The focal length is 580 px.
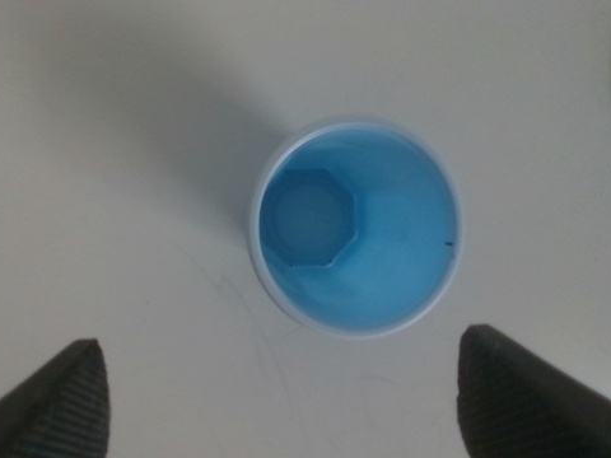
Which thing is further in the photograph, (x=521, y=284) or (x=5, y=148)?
(x=521, y=284)

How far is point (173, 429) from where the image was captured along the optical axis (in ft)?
0.85

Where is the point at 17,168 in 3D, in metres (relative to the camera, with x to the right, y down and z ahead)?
(-0.123, -0.026, 0.240)

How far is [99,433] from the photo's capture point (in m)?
0.11

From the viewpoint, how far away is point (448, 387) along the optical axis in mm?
288

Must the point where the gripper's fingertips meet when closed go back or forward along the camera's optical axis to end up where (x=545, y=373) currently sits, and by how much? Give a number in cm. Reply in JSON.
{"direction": "back", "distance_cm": 2.2}

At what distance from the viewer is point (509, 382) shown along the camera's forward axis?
0.324 ft

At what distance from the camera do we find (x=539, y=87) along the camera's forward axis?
29.6 cm

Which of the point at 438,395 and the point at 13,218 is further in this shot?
the point at 438,395

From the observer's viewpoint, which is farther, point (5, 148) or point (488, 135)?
point (488, 135)

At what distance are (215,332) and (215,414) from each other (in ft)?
0.12

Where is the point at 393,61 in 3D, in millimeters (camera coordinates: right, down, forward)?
(42, -79, 277)

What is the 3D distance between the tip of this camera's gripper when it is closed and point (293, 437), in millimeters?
165

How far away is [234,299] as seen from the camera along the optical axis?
10.36 inches

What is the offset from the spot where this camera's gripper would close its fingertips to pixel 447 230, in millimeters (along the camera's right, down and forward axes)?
(52, -31, 82)

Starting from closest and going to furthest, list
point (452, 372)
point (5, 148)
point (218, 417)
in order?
point (5, 148) → point (218, 417) → point (452, 372)

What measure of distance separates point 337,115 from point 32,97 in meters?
0.14

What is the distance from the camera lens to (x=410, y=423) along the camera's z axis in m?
0.28

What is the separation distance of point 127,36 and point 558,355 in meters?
0.26

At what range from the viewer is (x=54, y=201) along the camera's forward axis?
0.800 ft

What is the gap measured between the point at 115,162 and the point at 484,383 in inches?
7.56

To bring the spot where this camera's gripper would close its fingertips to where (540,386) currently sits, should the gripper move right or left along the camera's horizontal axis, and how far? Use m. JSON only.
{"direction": "right", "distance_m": 0.040}

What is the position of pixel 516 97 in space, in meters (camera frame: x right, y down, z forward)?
(0.103, -0.065, 0.293)

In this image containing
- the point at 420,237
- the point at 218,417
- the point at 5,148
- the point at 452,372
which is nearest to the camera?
the point at 420,237

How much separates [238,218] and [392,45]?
0.11 m

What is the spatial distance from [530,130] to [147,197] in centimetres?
18.9

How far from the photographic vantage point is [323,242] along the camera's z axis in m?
0.27
